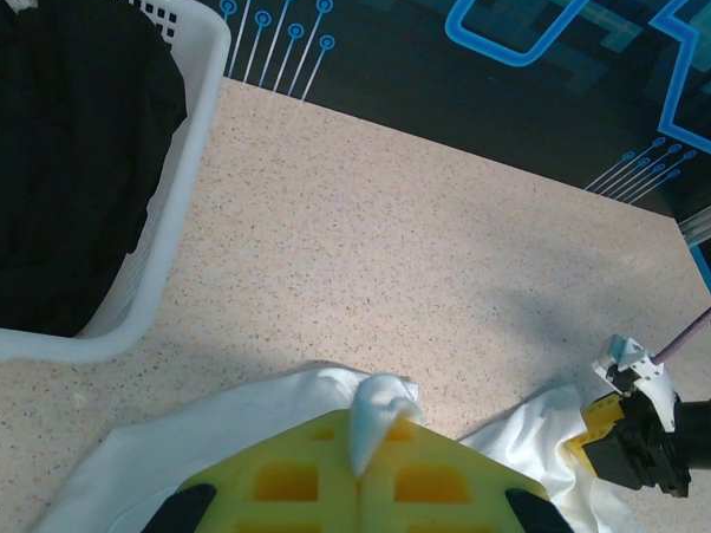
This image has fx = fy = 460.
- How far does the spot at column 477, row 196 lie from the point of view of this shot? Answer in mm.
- Approximately 636 mm.
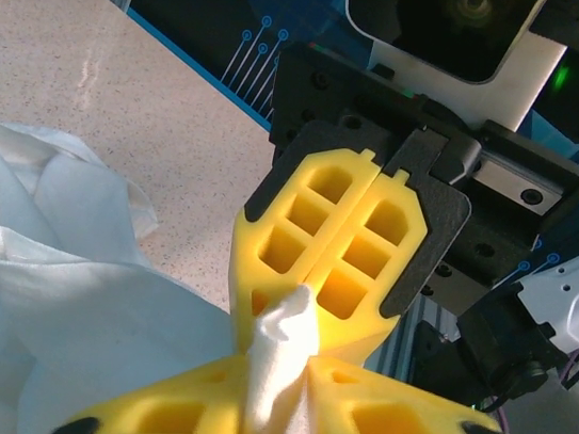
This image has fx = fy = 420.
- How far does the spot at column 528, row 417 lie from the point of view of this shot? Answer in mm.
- Approximately 554 mm.
